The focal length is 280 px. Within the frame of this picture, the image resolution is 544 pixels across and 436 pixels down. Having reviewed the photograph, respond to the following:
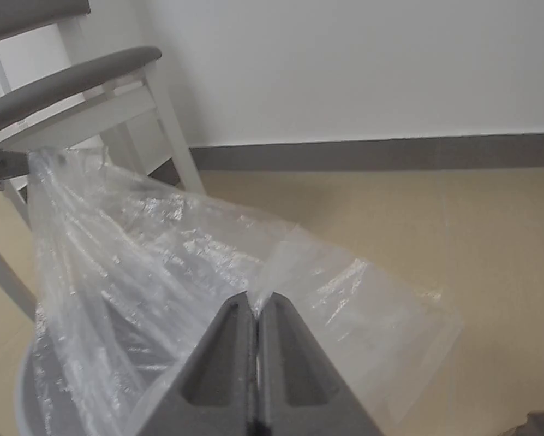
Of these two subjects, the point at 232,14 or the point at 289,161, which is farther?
the point at 289,161

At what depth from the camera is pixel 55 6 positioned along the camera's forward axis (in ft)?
1.382

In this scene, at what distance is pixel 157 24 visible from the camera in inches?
26.12

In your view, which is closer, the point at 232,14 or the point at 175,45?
the point at 232,14

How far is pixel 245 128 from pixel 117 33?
485 millimetres

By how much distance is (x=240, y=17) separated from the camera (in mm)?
580

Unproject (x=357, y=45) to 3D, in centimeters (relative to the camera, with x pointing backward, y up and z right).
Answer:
(-53.5, 37.2, 19.9)

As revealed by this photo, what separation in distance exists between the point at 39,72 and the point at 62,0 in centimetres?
27.6

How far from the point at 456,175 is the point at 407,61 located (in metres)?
0.301

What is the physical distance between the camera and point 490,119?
526 millimetres

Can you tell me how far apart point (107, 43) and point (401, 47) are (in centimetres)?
77.0

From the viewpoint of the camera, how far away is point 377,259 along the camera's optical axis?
514mm

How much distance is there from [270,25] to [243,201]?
1.512 feet

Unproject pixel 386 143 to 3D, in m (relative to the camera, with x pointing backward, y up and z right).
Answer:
(-0.665, 0.176, 0.290)

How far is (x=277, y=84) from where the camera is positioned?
2.196ft

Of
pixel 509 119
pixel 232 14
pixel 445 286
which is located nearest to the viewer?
pixel 445 286

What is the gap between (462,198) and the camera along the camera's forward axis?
0.563 m

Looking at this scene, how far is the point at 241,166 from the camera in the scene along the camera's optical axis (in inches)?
35.11

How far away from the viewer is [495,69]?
0.453 meters

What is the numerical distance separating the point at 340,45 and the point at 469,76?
0.977ft

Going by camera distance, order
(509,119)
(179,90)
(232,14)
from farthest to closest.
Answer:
(179,90)
(232,14)
(509,119)

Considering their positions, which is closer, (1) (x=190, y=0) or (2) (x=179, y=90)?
(1) (x=190, y=0)

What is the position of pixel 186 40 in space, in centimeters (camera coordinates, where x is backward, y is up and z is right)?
(-66.9, 49.4, -24.2)
